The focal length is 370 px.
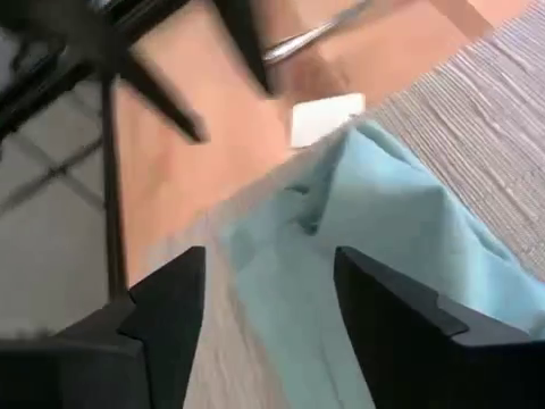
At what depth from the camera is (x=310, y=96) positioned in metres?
0.271

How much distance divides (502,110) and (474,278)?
101 millimetres

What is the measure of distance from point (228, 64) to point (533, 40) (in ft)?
0.708

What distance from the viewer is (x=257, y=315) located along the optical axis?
0.725 feet

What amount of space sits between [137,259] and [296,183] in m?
0.136

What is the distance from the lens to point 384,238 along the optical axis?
20.2cm

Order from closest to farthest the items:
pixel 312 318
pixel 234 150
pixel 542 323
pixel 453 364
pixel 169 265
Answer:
pixel 453 364 → pixel 169 265 → pixel 542 323 → pixel 312 318 → pixel 234 150

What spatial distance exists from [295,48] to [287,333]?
0.709ft

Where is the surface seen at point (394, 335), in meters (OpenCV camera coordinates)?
(0.024, 0.026, 0.074)

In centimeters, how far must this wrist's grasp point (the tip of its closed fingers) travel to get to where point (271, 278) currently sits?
12.0

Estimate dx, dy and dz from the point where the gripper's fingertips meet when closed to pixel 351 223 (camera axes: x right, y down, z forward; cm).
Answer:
(4.1, -0.8, 10.3)

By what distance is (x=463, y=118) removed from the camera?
21.9 centimetres

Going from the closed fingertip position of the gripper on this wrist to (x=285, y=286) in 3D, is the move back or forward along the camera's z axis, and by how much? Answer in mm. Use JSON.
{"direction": "forward", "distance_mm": 111}

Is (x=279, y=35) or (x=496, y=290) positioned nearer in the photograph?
(x=496, y=290)

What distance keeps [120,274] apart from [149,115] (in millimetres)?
152

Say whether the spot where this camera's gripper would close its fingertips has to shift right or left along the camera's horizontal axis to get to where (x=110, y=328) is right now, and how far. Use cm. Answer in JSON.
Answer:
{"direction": "left", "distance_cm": 3.0}

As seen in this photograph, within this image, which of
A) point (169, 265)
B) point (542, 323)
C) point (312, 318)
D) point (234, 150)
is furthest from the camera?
point (234, 150)

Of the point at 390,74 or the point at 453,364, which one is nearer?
the point at 453,364

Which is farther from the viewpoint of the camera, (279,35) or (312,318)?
(279,35)

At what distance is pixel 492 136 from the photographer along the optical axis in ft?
0.685

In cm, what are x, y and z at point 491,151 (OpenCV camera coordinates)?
(11.8, -2.9, 20.6)

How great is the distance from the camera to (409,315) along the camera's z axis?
2.72 inches

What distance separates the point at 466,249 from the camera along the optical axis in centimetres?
17.8

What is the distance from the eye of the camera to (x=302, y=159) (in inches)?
9.79

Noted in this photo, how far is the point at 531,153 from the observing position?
0.198 metres

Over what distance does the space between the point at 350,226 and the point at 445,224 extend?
49 mm

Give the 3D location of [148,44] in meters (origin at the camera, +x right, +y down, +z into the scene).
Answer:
(-0.134, -0.172, 0.388)
